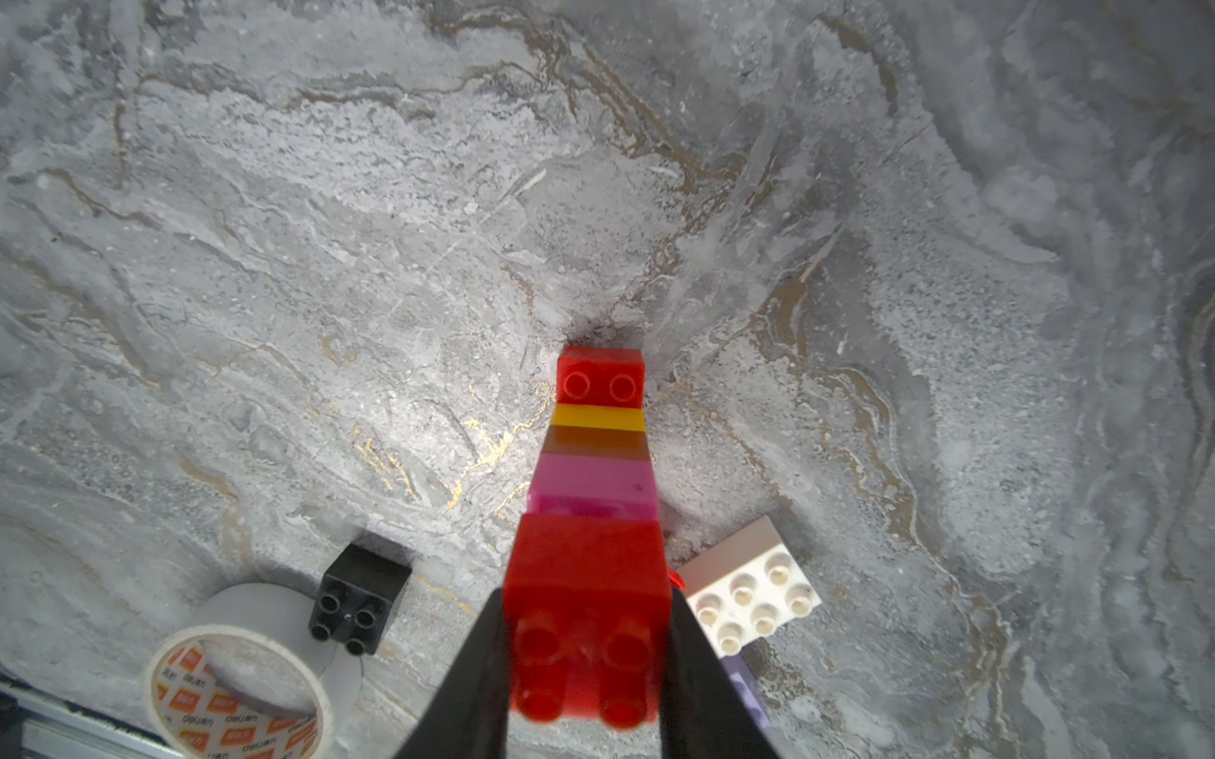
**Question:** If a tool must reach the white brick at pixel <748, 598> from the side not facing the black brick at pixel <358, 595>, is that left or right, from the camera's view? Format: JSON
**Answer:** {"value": "right"}

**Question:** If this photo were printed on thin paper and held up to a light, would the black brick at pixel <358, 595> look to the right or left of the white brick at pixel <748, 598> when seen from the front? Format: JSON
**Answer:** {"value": "left"}

